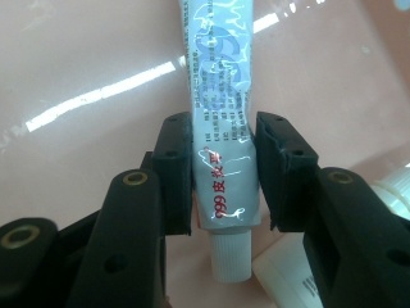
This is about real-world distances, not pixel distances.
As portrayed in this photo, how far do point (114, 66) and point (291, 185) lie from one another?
94 millimetres

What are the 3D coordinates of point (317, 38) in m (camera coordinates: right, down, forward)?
(0.053, -0.054, 0.129)

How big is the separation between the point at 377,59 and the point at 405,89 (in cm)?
1.9

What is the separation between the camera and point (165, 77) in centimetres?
12.6

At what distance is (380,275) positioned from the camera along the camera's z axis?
0.047 metres

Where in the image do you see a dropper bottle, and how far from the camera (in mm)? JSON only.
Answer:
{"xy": [405, 184], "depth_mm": 106}

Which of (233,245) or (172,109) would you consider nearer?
(233,245)

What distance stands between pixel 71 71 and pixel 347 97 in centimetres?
12.7

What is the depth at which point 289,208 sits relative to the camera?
81mm

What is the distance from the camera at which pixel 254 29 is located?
0.128 meters

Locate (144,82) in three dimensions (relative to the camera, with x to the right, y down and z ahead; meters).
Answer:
(-0.027, -0.032, 0.126)

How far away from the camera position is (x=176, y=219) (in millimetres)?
84

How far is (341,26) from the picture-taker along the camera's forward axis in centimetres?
12.9

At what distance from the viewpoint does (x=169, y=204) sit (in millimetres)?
82

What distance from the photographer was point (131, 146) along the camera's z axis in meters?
0.124

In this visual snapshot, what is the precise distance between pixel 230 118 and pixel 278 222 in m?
0.037

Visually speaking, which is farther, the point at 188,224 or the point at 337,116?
the point at 337,116

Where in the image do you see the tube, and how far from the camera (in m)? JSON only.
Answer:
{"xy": [222, 128], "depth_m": 0.094}

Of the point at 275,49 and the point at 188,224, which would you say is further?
the point at 275,49
